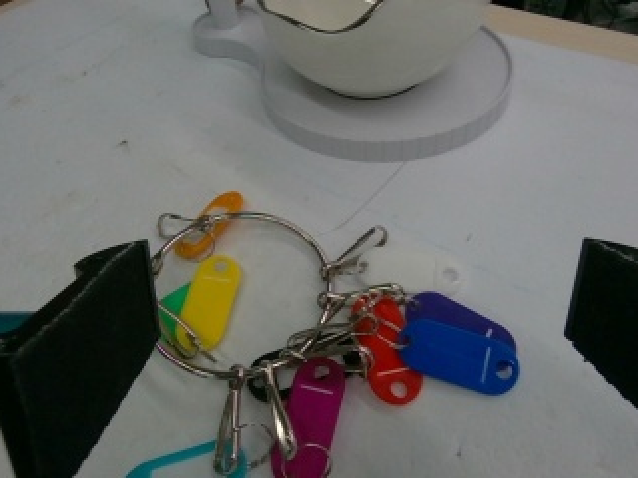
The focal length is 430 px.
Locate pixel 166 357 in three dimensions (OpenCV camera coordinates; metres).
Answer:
(-0.065, 0.050, 0.183)

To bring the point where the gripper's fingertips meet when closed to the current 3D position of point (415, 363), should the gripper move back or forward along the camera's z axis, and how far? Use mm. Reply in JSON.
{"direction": "forward", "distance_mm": 59}

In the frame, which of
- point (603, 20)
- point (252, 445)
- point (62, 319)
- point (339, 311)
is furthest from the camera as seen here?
point (603, 20)

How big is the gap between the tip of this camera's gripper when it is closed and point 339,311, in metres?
0.085

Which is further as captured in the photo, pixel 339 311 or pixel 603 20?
pixel 603 20

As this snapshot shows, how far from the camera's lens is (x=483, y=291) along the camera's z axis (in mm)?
196

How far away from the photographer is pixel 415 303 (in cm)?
18.5

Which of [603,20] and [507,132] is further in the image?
[603,20]

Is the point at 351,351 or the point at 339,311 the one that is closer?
the point at 351,351

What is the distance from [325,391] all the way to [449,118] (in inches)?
6.68

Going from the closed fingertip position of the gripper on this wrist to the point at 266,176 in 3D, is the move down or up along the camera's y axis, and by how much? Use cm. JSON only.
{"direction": "up", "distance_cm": 4.3}

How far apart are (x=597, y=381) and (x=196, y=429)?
157 millimetres

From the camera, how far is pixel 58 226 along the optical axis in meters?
0.246

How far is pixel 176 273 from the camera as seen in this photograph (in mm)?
217

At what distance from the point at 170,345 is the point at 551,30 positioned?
36.1cm

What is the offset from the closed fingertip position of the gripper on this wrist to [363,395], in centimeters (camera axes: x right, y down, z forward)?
(1.0, 5.6, 6.0)

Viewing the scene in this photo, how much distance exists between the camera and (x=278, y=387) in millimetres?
168

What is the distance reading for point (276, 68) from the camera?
0.301 metres

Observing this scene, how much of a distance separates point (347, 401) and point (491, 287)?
0.083 metres

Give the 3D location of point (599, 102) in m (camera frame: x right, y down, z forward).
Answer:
(0.173, -0.084, 0.267)

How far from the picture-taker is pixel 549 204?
0.730 feet

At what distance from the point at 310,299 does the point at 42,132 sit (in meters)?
0.244

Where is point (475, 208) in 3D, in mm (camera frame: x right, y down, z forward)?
(81, -16, 225)

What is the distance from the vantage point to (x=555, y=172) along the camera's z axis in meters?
0.235

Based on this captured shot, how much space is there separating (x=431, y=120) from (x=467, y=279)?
0.100m

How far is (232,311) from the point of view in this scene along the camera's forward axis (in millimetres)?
201

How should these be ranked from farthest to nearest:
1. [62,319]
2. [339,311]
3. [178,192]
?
[178,192] → [339,311] → [62,319]
